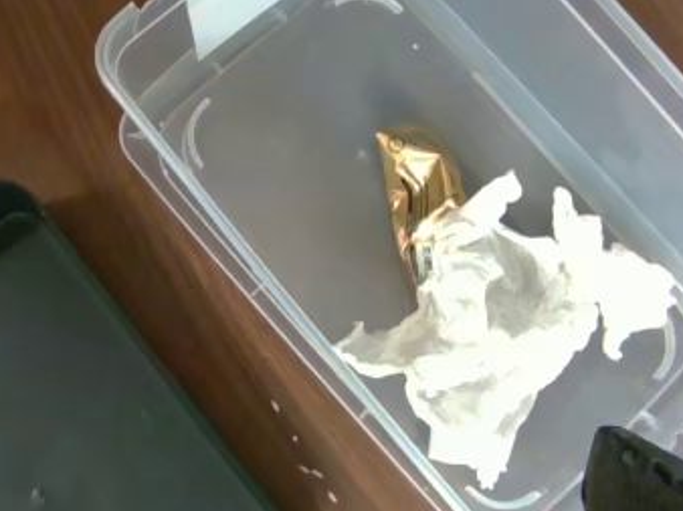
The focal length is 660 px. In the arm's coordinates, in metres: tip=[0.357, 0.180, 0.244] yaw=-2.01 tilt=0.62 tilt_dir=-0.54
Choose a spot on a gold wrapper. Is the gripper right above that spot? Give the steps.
Gold wrapper: pixel (421, 172)
Going straight down, the gripper lands at: (237, 373)
Error right in the picture ≈ 0.091 m
Error up in the picture ≈ 0.101 m
Picture right, in the arm's axes = (cos(yaw), sin(yaw)) = (cos(-2.01), sin(-2.01)) = (-0.425, -0.905)
Picture up, in the arm's axes = (-sin(yaw), cos(yaw)) = (0.905, -0.425)
Move = error right × picture right + error up × picture up = 0.091 × (-0.425, -0.905) + 0.101 × (0.905, -0.425) = (0.053, -0.125) m
New position = tip + move = (0.357, 0.180) + (0.053, -0.125) = (0.410, 0.055) m
Distance to move = √(0.053² + (-0.125)²) = 0.136 m
Lined up (within 0.02 m)? 0.136 ≥ 0.02, so no
